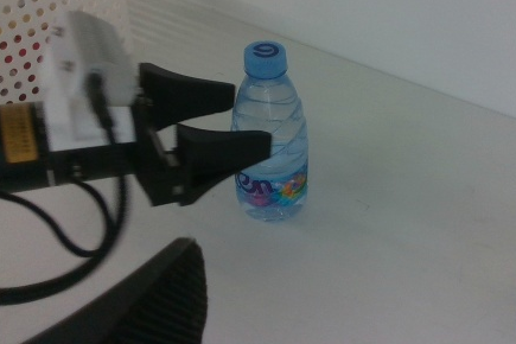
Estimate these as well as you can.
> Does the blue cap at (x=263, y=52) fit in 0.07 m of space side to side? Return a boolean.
True
